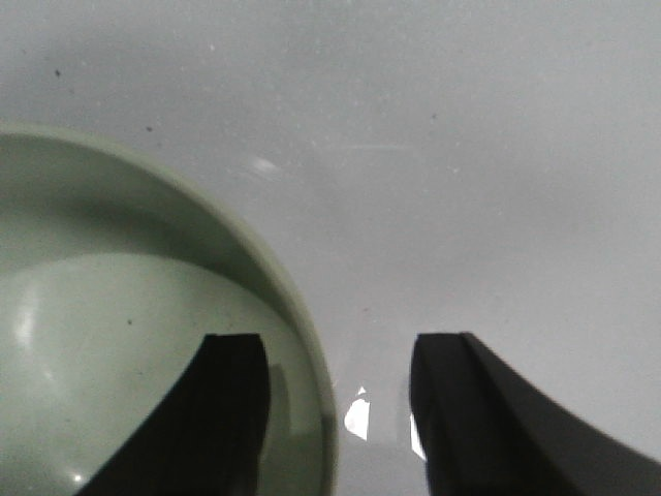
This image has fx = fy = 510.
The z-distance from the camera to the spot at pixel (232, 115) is 15 cm.
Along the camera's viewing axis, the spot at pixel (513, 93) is 15 cm out.
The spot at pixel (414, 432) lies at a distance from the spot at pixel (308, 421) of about 4 cm.
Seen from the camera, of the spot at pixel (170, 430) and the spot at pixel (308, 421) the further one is the spot at pixel (308, 421).
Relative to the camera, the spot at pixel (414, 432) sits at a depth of 17 cm.
